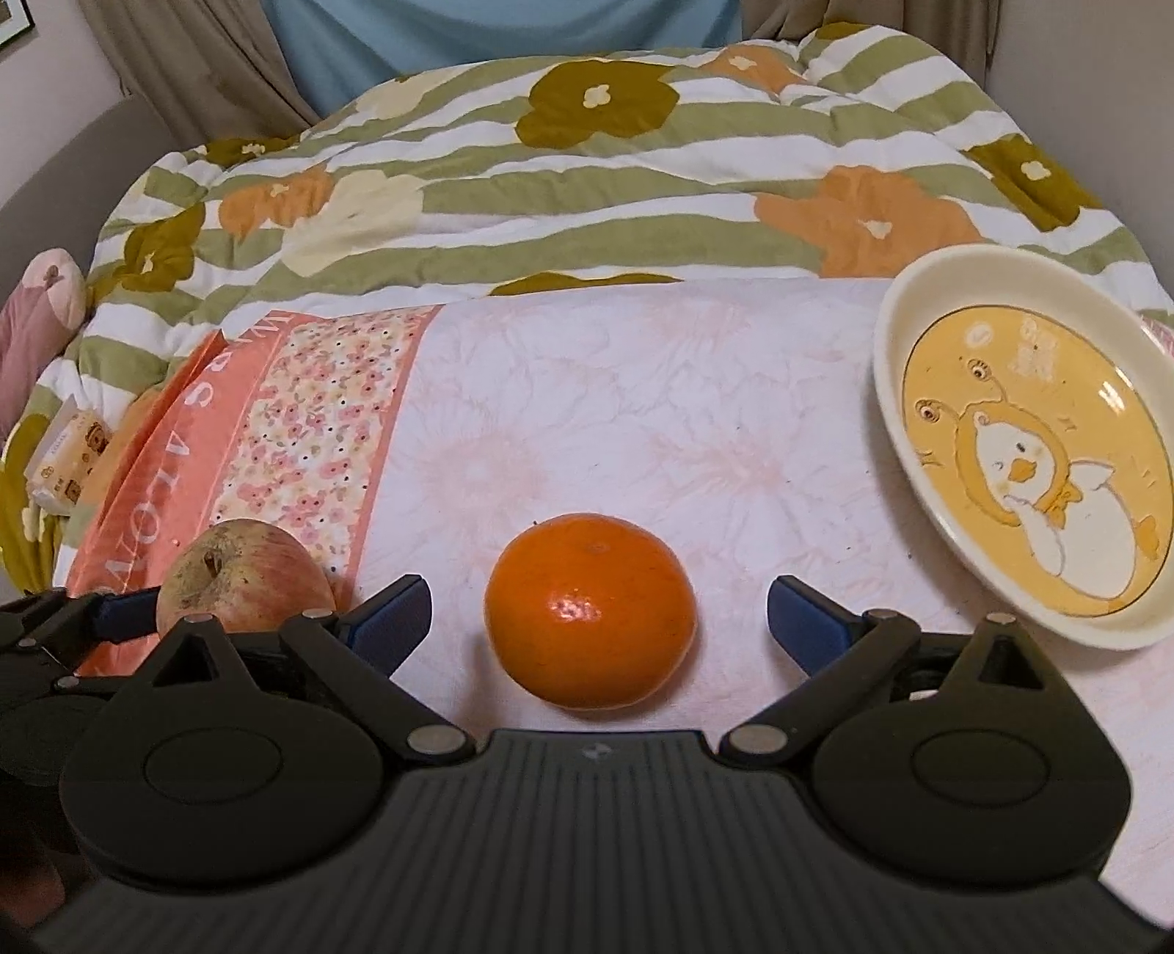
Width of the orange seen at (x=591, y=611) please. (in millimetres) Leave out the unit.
61
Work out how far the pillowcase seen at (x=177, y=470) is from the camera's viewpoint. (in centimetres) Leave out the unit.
25.3
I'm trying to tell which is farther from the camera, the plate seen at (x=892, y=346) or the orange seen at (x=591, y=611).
plate
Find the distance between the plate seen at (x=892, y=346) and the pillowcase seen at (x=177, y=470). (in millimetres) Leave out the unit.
373
